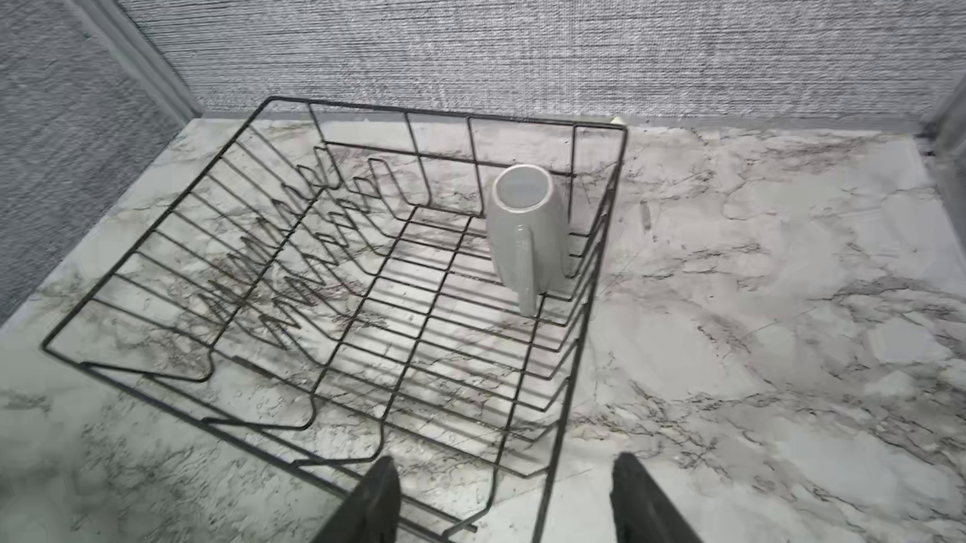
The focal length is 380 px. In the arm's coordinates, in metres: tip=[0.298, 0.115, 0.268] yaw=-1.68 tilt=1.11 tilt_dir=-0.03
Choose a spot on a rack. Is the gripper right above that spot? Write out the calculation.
Rack: at (307, 314)
Spot straight below the gripper: (536, 523)
Gap right in the picture ≈ -0.262 m
Gap up in the picture ≈ 0.204 m
Picture right, in the arm's axes = (cos(yaw), sin(yaw)) = (cos(-1.68), sin(-1.68)) = (-0.109, -0.994)
Picture up, in the arm's axes = (-sin(yaw), cos(yaw)) = (0.994, -0.109)
Move = gap right · picture right + gap up · picture up = -0.262 · (-0.109, -0.994) + 0.204 · (0.994, -0.109) = (0.231, 0.238) m
Goal = tip + move = (0.298, 0.115) + (0.231, 0.238) = (0.529, 0.353) m
Distance to move = √(0.231² + 0.238²) = 0.332 m
Lined up (within 0.02 m)? 0.332 ≥ 0.02, so no
